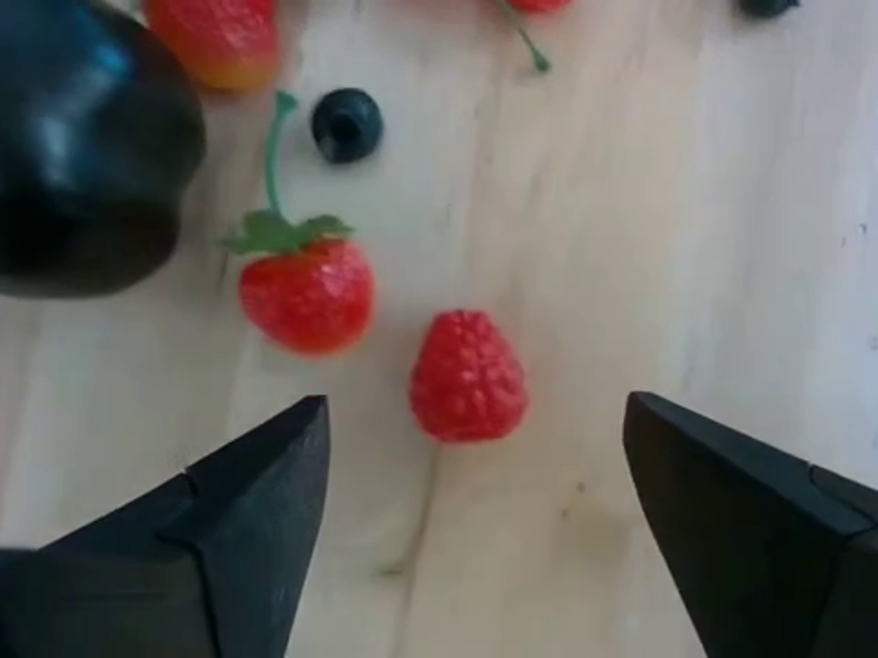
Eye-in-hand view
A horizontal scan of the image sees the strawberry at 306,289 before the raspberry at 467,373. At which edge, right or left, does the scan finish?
right
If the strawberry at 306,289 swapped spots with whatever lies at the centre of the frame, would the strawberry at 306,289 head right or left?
right
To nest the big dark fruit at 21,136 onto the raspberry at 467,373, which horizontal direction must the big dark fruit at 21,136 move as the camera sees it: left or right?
right
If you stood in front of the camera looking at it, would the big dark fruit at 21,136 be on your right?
yes
